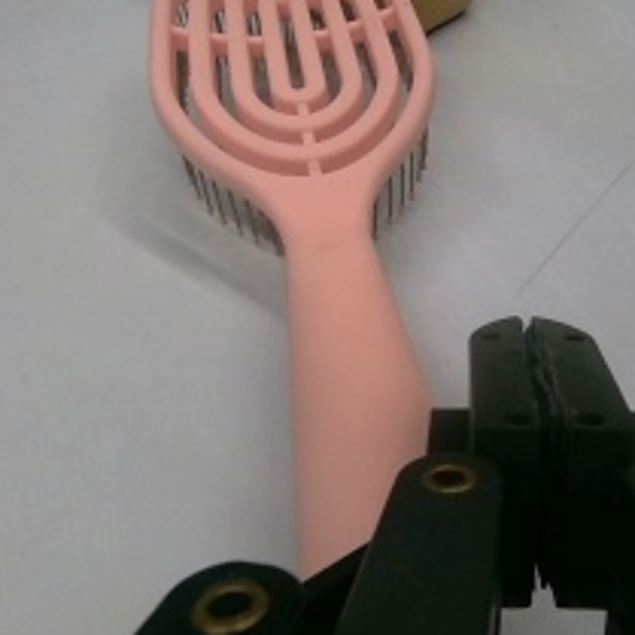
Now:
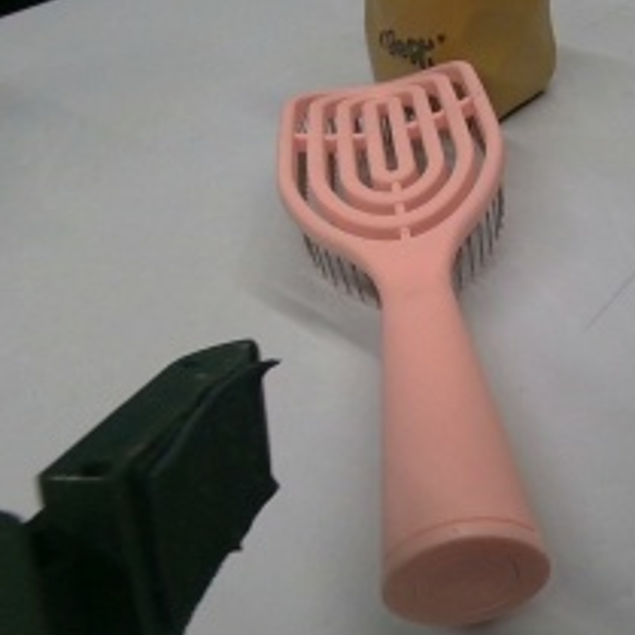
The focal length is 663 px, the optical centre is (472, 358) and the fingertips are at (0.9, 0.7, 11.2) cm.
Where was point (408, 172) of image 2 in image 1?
[317, 93]
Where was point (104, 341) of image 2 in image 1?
out of view
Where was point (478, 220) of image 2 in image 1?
[401, 161]
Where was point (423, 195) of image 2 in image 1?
[337, 124]
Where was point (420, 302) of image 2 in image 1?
[336, 257]
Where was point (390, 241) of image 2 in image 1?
[296, 177]
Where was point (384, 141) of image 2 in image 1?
[287, 49]
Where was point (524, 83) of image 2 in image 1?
[446, 0]
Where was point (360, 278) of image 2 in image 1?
[255, 217]
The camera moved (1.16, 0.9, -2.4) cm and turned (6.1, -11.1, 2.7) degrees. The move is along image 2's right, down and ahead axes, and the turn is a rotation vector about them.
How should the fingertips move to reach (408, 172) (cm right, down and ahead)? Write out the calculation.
Match in image 1: (317, 93)
Lens distortion: small
Without the rotation = (317, 93) rotated by (-6.1, 11.1, -2.7) degrees = (441, 182)
Parallax in x = 441 − 408 = 33 px
Pixels from centre = 441 − 472 = -31 px
Depth = (focal length × move right − pixels from centre × move ahead) ÷ parallax = (663 × 1.16 − (-31) × (-2.4)) ÷ 33 = (769.08 − 74.4) ÷ 33 = 694.68 ÷ 33 = 21.1 cm
Right of the camera = (x − centre x) × depth ÷ focal length = (408 − 472) × 21.1 ÷ 663 = -2.0 cm
Down from the camera = (y − centre y) × depth ÷ focal length = (172 − 358) × 21.1 ÷ 663 = -5.9 cm
Offset = (right, down, depth) − fingertips = (-2.0, -5.9, 21.1) − (0.9, 0.7, 11.2) = (-2.9, -6.6, 9.9) cm
Between the fingers? no
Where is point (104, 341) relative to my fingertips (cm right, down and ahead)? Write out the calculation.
Match in image 1: out of view, so can't triangulate
Depth ≈ 21.1 cm
Right of the camera = (x − centre x) × depth ÷ focal length = (104 − 472) × 21.1 ÷ 663 = -11.7 cm
Down from the camera = (y − centre y) × depth ÷ focal length = (341 − 358) × 21.1 ÷ 663 = -0.5 cm
Offset = (right, down, depth) − fingertips = (-11.7, -0.5, 21.1) − (0.9, 0.7, 11.2) = (-12.6, -1.2, 9.9) cm
Between the fingers? no
